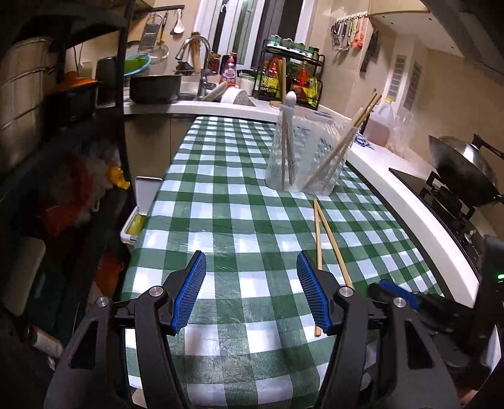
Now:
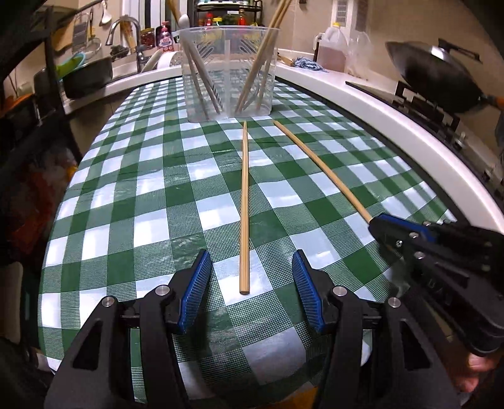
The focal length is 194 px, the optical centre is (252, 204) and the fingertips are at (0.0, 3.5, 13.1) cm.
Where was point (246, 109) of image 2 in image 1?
[313, 186]
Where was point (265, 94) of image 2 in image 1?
[331, 179]
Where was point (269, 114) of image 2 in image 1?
[329, 195]
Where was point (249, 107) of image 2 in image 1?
[315, 185]
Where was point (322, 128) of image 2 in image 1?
[367, 218]
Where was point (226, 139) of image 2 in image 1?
[302, 217]
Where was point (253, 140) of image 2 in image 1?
[320, 223]
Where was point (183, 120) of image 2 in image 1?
[260, 182]
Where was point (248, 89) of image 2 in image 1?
[319, 172]
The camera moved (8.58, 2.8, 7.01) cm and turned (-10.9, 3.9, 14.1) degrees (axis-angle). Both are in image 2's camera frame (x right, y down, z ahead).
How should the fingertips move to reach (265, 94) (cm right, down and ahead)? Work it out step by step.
Match in image 1: (331, 179)
Lens distortion: too large to triangulate
Estimated depth ≈ 27.7 cm
Right of the camera ≈ 2.0 cm
Down from the camera ≈ -17.7 cm
From the fingertips = (right, down, depth) − fingertips = (2.0, -17.7, 27.7) − (0.0, 3.5, 13.1) = (2.0, -21.2, 14.6) cm
Is that point where the fingertips would close? no
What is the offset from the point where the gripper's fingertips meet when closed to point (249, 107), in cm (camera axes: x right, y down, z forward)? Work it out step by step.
Match in image 1: (315, 185)
Lens distortion: too large to triangulate
Estimated depth ≈ 28.4 cm
Right of the camera ≈ -0.6 cm
Down from the camera ≈ -15.6 cm
From the fingertips = (right, down, depth) − fingertips = (-0.6, -15.6, 28.4) − (0.0, 3.5, 13.1) = (-0.6, -19.1, 15.3) cm
Is that point where the fingertips would close? no
